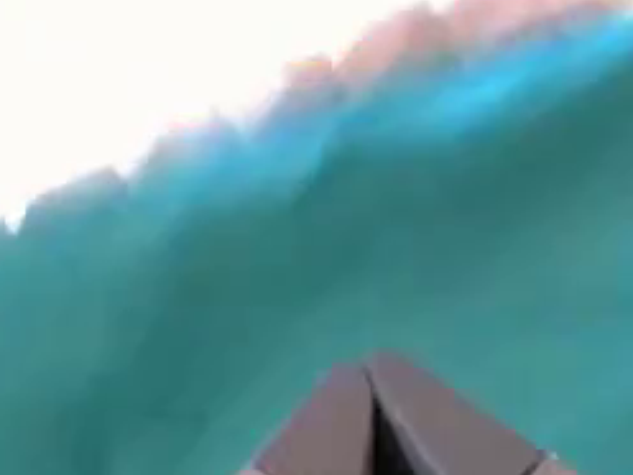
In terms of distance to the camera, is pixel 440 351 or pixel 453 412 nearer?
pixel 453 412

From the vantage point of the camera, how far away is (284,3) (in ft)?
0.820

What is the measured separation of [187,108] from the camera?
250 millimetres

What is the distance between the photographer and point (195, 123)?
25.0cm

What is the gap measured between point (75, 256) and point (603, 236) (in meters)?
0.156

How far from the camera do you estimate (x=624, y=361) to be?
244 millimetres

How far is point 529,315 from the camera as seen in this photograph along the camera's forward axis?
24.5cm

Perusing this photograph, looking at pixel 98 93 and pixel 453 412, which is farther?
pixel 98 93

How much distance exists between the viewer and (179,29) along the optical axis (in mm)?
249

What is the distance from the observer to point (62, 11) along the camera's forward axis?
247 mm

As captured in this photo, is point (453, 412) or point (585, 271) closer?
point (453, 412)

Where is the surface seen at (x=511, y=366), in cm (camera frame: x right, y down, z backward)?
(5.7, 3.8, -24.4)

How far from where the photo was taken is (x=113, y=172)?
0.807 feet

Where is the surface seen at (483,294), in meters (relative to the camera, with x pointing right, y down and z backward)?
(0.049, 0.017, -0.245)

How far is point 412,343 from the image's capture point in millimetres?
245

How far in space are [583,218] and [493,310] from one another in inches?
1.47

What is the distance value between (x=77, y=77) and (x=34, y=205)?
4.1cm

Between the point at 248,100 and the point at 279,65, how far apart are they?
14mm

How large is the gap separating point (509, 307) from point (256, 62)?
10.5 cm

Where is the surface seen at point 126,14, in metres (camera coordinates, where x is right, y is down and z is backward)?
(-0.057, -0.067, -0.248)
